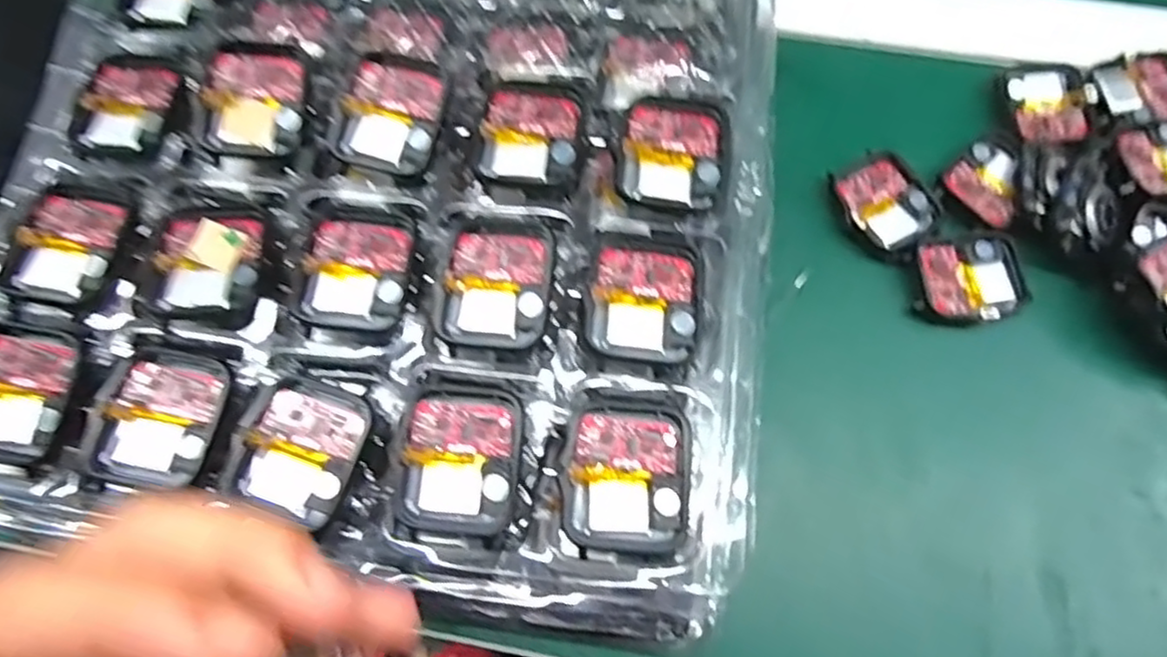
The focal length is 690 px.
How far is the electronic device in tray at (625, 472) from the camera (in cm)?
20.7
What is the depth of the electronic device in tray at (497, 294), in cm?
22.3
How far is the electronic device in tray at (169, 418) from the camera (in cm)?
21.7
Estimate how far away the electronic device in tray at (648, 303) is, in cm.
22.3
